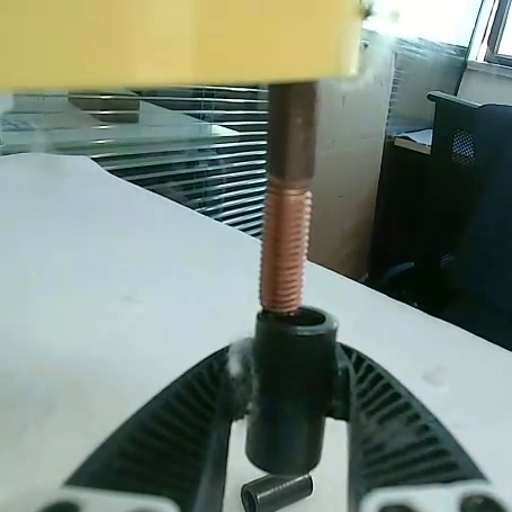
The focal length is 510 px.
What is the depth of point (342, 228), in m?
1.789
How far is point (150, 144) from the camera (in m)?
1.043
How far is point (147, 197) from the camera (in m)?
0.654
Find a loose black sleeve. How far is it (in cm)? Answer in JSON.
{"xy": [276, 495], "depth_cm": 25.8}
